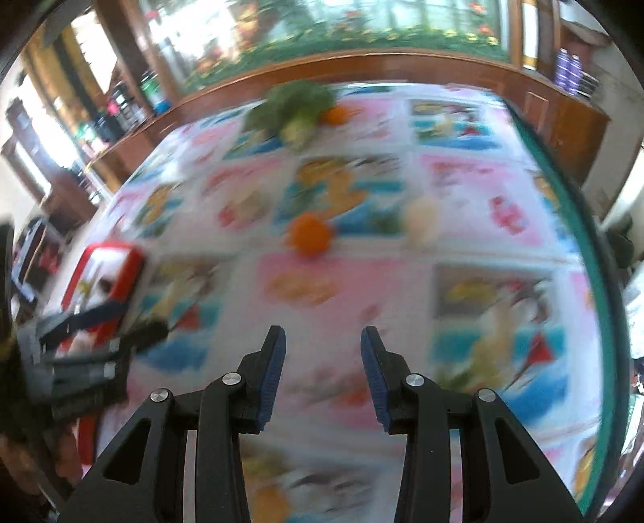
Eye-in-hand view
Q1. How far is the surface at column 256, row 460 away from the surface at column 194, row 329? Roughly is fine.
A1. It comes to 12 centimetres.

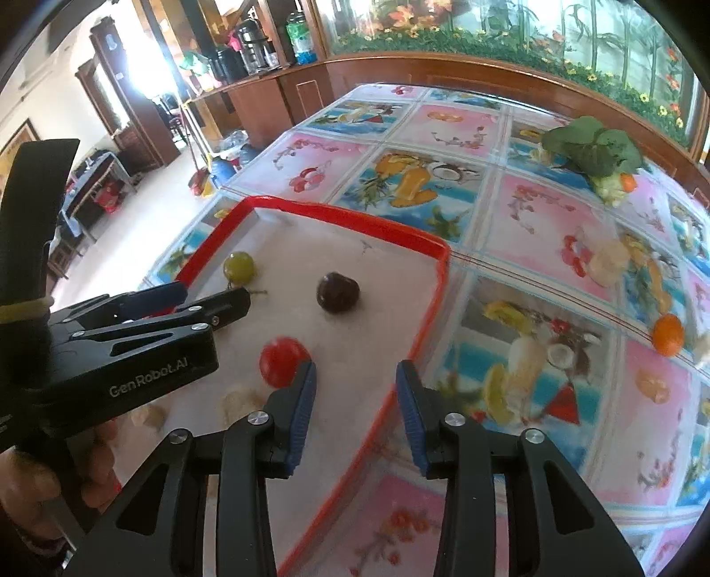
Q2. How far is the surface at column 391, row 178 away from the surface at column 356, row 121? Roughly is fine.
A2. It comes to 17 centimetres.

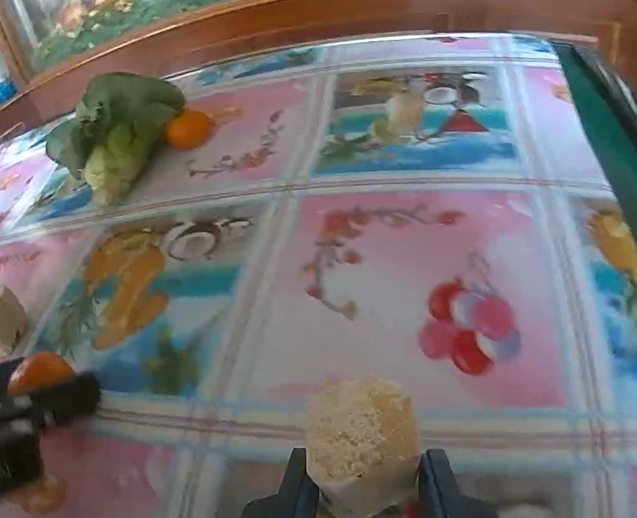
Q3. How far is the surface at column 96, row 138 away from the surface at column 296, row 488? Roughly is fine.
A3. It comes to 29 centimetres.

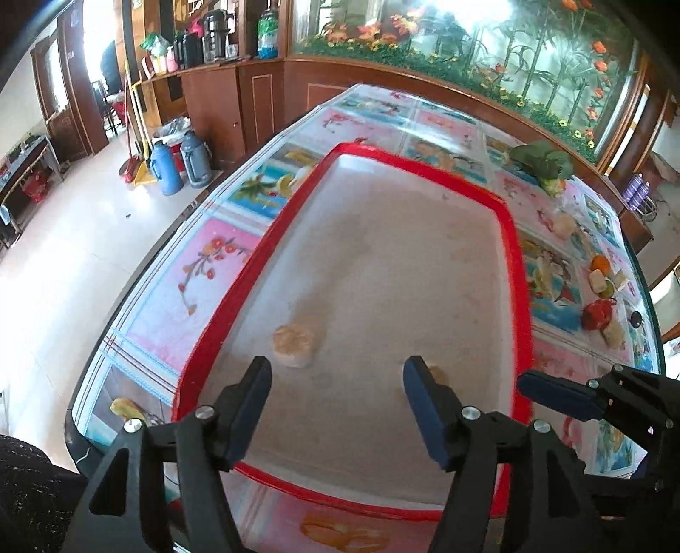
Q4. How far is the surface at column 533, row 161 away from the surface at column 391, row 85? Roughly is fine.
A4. It comes to 93 centimetres.

